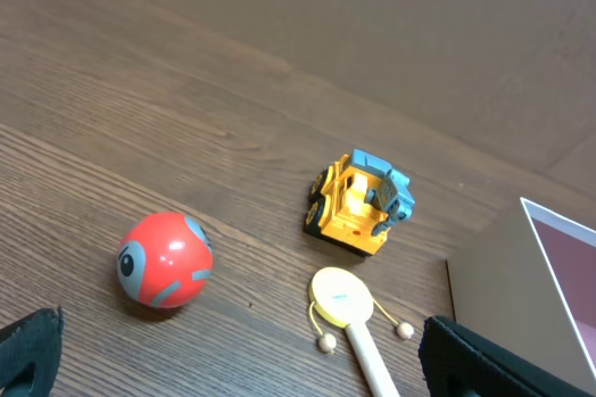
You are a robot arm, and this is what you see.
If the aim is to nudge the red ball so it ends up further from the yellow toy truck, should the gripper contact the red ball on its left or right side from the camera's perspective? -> right
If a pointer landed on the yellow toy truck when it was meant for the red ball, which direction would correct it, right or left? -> left
